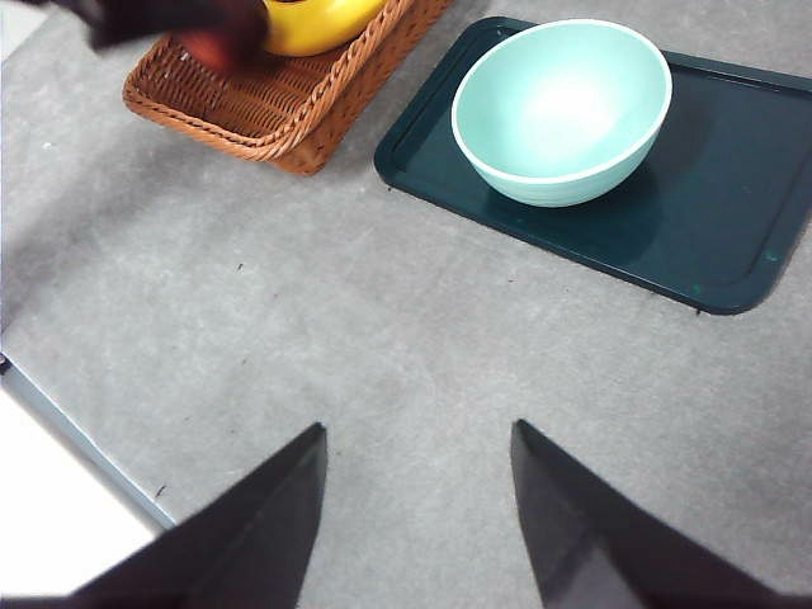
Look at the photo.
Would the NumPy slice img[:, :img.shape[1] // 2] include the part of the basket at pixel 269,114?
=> yes
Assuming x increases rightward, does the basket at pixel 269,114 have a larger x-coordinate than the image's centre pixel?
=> no
